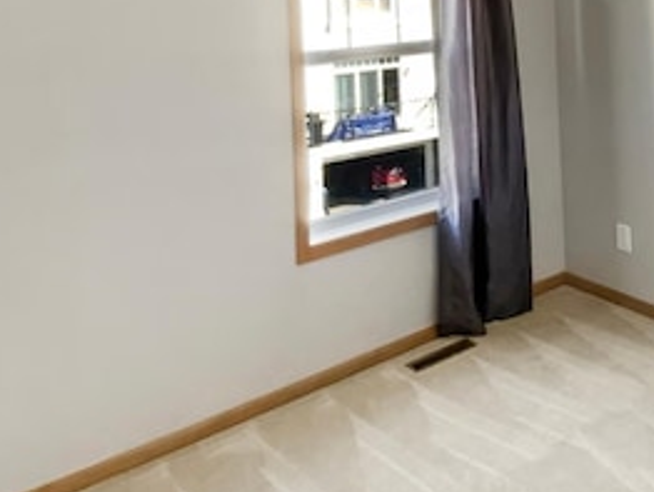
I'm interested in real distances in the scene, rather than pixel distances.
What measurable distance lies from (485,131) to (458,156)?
0.52 feet

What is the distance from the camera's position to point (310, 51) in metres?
3.17

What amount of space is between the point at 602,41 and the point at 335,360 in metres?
1.82

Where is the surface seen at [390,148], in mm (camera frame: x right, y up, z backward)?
(288, 429, -3496)

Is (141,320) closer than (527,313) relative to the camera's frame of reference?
Yes

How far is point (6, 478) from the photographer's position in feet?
9.04

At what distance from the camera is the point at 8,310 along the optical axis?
2.66 meters

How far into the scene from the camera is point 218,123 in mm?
2881

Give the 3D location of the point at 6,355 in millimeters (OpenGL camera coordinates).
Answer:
(-908, -298, -2681)

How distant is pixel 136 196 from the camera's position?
2781 mm

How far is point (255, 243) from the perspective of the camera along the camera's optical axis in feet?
9.99

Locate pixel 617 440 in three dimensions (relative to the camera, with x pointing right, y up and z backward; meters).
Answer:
(0.98, -0.65, -2.67)

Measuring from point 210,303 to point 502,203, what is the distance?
1.30 m

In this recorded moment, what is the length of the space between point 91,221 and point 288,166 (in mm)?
695

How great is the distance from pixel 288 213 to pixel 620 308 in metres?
1.65

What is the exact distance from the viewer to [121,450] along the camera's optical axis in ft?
9.61

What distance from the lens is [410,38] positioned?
134 inches

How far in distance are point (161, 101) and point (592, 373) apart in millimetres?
1894

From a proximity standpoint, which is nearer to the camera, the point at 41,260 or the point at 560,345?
the point at 41,260

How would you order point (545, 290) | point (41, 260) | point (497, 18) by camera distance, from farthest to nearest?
point (545, 290)
point (497, 18)
point (41, 260)

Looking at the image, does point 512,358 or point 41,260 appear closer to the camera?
point 41,260

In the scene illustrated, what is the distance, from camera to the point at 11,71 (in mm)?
2511

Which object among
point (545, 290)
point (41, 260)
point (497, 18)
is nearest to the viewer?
point (41, 260)
